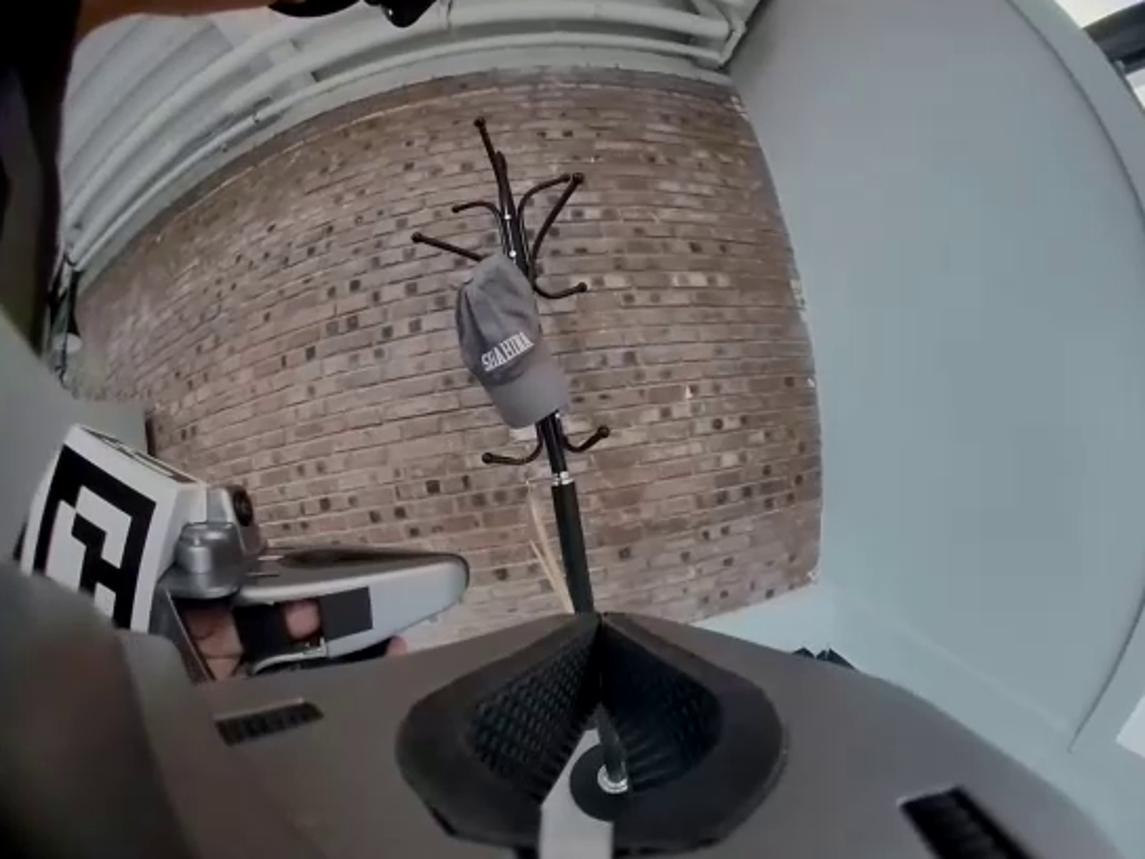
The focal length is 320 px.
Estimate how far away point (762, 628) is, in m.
1.088
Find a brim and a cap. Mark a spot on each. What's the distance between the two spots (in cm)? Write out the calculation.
Brim: at (537, 392), depth ≈ 48.1 cm
Cap: at (506, 350), depth ≈ 44.7 cm
Difference in the image plane ≈ 7.2 cm
Depth difference = 48.1 - 44.7 = 3.4 cm
Total distance = √(difference in the image plane² + depth difference²) = √(7.2² + 3.4²) = 8.0 cm
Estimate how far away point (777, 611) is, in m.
1.097
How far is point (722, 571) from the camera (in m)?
1.054
